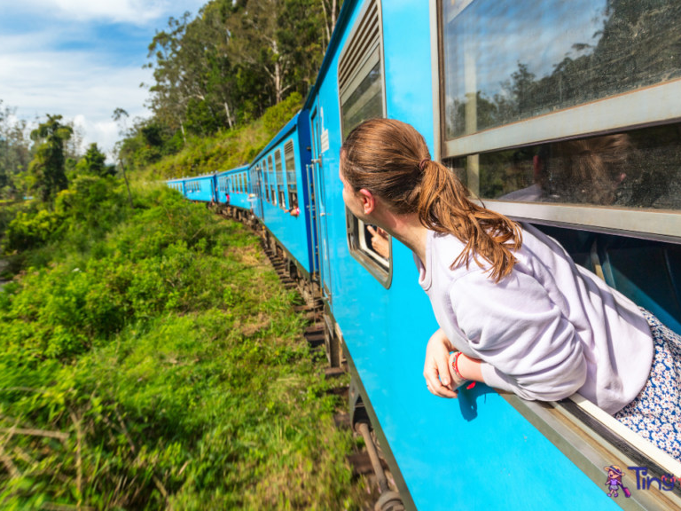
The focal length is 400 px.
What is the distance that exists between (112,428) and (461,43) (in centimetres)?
348

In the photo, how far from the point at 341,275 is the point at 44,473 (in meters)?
2.50

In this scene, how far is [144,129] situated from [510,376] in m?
68.8

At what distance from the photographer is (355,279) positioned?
118 inches

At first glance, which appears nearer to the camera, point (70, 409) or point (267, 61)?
point (70, 409)

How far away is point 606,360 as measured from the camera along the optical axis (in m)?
0.96

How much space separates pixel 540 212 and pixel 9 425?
3285 millimetres

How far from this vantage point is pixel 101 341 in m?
6.49

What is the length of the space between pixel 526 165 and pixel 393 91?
953 millimetres

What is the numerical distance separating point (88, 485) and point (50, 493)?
0.23 metres

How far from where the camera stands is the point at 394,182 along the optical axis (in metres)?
1.14

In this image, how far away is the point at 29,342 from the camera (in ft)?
19.1

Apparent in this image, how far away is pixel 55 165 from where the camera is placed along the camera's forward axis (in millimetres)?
37453

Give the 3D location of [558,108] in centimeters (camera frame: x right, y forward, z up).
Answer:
(44, 83, 30)

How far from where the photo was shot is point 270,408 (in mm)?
3931

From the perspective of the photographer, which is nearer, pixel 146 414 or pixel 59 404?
pixel 59 404

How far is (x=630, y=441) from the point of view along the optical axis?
2.67ft

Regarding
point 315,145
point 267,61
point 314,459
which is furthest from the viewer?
point 267,61

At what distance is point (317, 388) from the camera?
13.9ft

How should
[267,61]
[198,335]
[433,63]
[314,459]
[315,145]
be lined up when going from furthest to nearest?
[267,61], [198,335], [315,145], [314,459], [433,63]

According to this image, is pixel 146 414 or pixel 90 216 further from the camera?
pixel 90 216

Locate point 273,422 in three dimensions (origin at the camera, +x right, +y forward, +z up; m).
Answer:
(-0.64, 3.73, -1.58)

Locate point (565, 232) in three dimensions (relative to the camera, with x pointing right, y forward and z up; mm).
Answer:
(821, 1499, 83)
